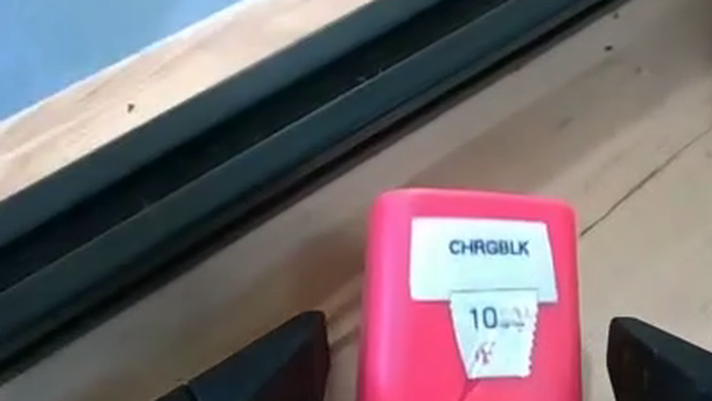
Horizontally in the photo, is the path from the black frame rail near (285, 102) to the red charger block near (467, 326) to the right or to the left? right
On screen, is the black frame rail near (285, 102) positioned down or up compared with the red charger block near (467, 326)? up
